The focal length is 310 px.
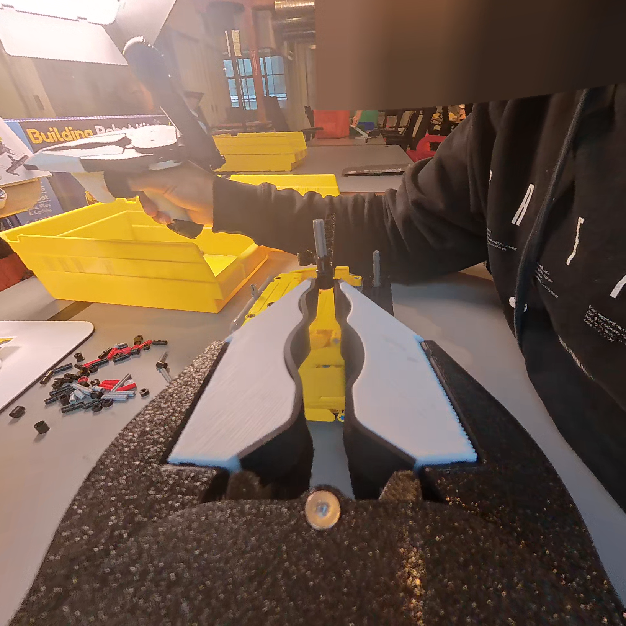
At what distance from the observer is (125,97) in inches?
24.32

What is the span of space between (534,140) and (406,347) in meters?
0.29

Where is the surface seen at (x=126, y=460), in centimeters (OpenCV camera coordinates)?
(-3.8, 3.0, 6.5)

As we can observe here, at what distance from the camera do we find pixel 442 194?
36.5cm

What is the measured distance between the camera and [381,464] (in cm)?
6.9

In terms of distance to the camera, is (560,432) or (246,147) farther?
(246,147)

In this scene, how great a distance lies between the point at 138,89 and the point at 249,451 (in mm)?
804

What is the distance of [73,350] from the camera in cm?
37.0

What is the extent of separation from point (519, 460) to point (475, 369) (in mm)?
269

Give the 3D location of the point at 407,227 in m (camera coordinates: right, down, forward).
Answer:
(0.127, -0.112, 0.400)

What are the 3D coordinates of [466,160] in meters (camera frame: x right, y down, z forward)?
(0.176, -0.173, 0.342)

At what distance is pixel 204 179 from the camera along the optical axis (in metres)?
0.38

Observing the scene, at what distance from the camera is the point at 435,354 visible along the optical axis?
90mm

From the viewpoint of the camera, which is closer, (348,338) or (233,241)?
(348,338)

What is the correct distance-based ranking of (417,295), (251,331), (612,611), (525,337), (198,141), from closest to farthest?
1. (612,611)
2. (251,331)
3. (525,337)
4. (198,141)
5. (417,295)

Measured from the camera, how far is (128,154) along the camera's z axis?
0.34 meters

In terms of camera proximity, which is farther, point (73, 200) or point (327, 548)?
point (73, 200)

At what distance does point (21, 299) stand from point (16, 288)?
5.1 centimetres

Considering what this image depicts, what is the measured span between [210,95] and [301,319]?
5508mm

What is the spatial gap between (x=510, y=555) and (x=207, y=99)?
215.22 inches

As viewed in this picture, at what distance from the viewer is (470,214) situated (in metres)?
0.37

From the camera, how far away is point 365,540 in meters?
0.05

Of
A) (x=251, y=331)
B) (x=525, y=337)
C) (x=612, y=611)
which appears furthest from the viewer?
(x=525, y=337)
